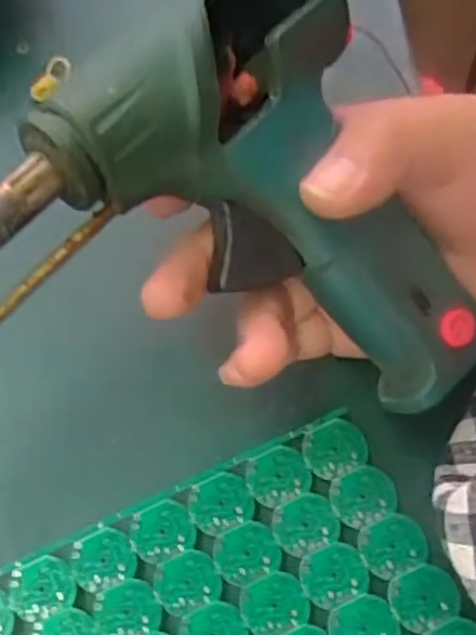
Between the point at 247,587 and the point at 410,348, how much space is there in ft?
0.302

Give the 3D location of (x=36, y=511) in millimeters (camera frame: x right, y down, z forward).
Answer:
(-72, 69, 229)

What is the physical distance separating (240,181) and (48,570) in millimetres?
136

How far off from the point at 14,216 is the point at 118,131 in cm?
3.4

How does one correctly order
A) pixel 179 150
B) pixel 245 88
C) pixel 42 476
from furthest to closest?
1. pixel 42 476
2. pixel 245 88
3. pixel 179 150

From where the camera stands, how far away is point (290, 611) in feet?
0.703

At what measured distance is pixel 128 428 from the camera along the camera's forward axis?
0.835 ft

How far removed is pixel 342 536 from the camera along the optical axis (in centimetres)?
22.8

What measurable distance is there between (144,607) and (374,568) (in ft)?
0.252

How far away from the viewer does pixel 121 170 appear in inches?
7.23

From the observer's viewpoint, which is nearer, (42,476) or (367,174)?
(367,174)

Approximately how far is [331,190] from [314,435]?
3.48 inches

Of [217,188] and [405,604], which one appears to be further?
[405,604]

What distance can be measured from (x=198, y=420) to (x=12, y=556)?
0.088 metres

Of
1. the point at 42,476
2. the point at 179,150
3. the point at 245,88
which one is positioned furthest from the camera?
the point at 42,476

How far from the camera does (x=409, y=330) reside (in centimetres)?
22.3

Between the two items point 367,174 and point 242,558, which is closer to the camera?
point 367,174

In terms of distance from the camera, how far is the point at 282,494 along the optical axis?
0.232 meters

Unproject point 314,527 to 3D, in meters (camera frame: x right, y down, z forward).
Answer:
(0.025, 0.071, 0.228)

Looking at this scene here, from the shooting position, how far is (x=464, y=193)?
0.708 ft

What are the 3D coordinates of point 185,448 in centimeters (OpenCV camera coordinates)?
(-2.0, 5.1, 25.9)

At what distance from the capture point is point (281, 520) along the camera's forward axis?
0.228 metres

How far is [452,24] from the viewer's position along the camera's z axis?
3.244 ft
